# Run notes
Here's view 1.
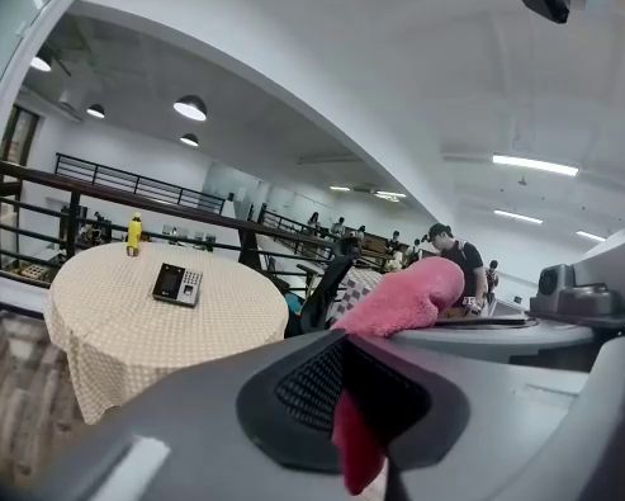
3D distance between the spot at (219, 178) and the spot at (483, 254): 10.3 m.
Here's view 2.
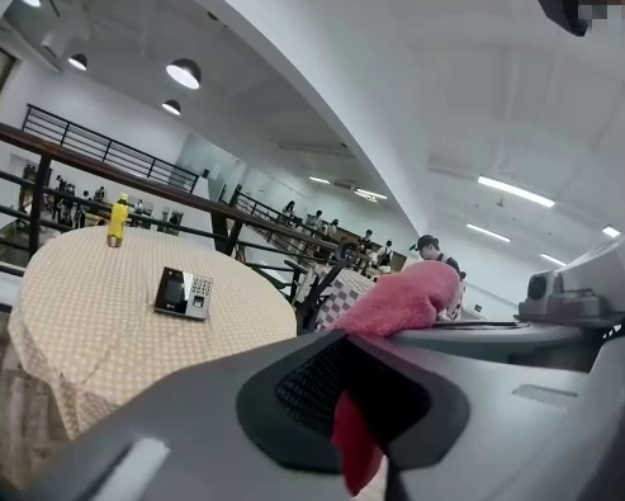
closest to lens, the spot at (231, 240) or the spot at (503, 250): The spot at (231, 240).
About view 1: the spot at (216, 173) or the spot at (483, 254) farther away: The spot at (216, 173).
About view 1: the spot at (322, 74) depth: 1.7 m.
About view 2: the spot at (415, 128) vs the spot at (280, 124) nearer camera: The spot at (415, 128).
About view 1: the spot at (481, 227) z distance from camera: 5.0 m.
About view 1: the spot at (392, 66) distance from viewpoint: 2.0 m.
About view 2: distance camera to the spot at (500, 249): 4.8 m.
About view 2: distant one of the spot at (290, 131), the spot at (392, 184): The spot at (290, 131).
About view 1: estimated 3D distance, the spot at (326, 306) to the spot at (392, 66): 3.5 m.
